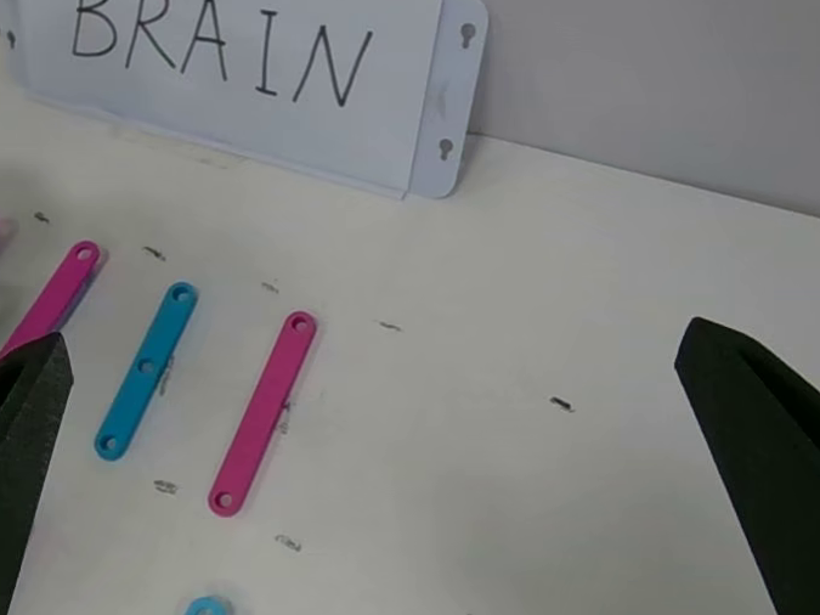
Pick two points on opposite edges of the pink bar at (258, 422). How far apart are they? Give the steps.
Real size ≈ 12.9 cm
Endpoints: (219, 515), (305, 312)
Size in pixels = √((305 - 219)² + (515 - 312)²) = 220 px
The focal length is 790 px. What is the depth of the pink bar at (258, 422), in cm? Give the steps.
Distance from the camera = focal length × real size / size in pixels = 790 × 12.9 / 220 = 46.3 cm
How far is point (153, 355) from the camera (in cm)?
47.1
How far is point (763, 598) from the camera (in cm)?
38.0
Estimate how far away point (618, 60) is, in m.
0.429
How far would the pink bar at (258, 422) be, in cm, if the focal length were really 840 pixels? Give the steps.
Distance from the camera = focal length × real size / size in pixels = 840 × 12.9 / 220 = 49.3 cm
